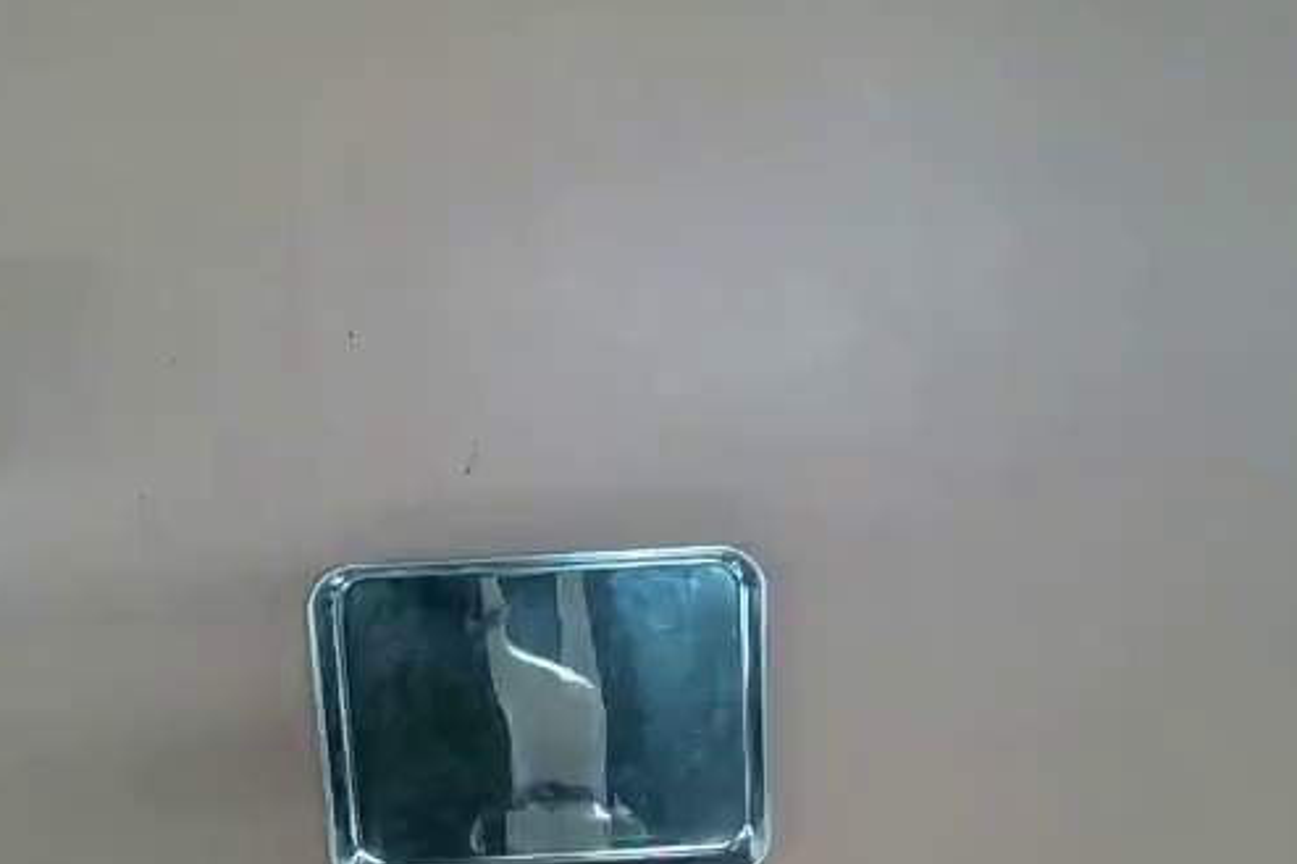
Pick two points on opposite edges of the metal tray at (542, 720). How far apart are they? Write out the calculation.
Physical size ~ 26.7 cm
Edge pixels: (320, 730), (763, 712)
Size in pixels = sqrt((763 - 320)**2 + (730 - 712)**2) = 443 px
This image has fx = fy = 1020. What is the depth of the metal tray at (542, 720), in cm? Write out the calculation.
Depth = focal length * physical size / size in pixels = 1020 * 26.7 / 443 = 61.5 cm
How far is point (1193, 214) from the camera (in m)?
0.57
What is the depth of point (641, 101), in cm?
56.0
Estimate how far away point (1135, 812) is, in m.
0.63
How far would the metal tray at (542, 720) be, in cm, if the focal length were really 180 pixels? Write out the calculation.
Depth = focal length * physical size / size in pixels = 180 * 26.7 / 443 = 10.8 cm
